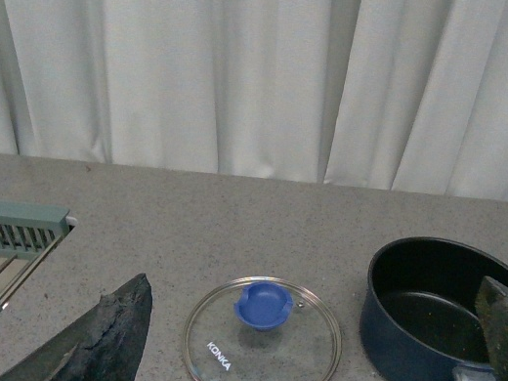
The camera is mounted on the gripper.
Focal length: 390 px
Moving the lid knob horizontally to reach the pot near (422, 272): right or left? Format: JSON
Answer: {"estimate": "right"}
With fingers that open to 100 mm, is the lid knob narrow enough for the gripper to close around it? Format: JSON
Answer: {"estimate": true}
